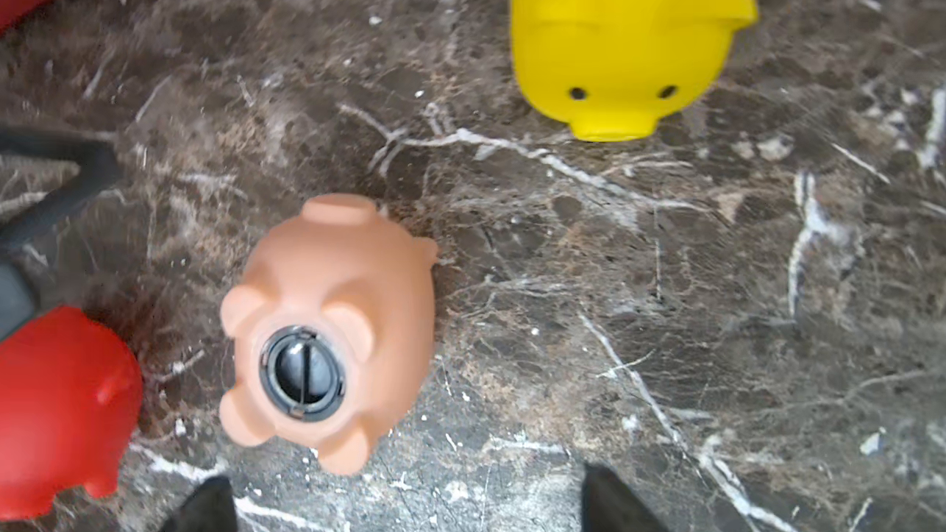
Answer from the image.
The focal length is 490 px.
Prompt: Give the along-axis distance from the fingertip plane to the peach-pink piggy bank located at (329,312). Round it.
Response: Roughly 11 centimetres.

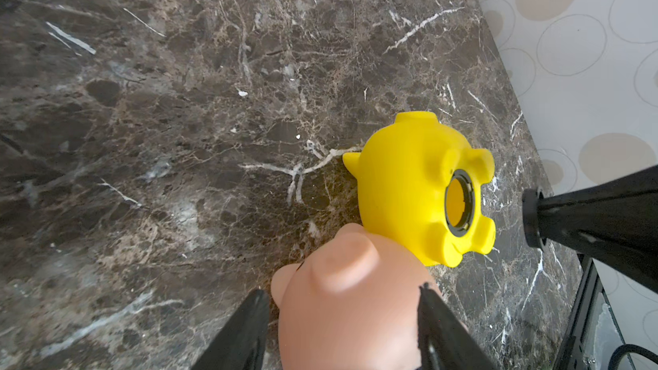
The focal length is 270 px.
Prompt: Give the along-axis distance from the fingertip plane to the yellow plastic piggy bank located at (418,169). Round it.
Response: Roughly 10 centimetres.

